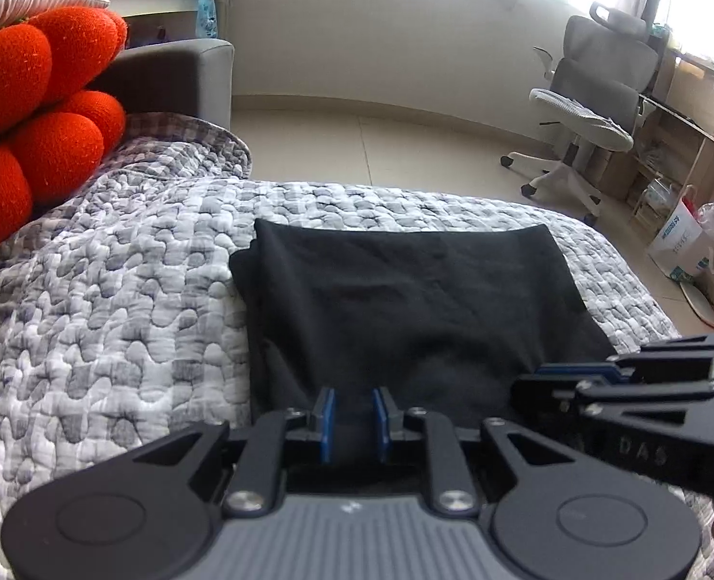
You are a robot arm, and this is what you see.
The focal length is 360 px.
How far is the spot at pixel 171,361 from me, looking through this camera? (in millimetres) Around 185 millimetres
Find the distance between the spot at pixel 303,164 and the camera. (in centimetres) Around 141.0 centimetres
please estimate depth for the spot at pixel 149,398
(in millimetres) Around 165 millimetres
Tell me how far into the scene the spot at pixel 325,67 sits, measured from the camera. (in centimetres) Around 178.5 centimetres
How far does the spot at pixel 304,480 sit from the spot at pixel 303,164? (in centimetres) Around 141.6 centimetres
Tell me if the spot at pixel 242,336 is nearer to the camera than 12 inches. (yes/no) Yes
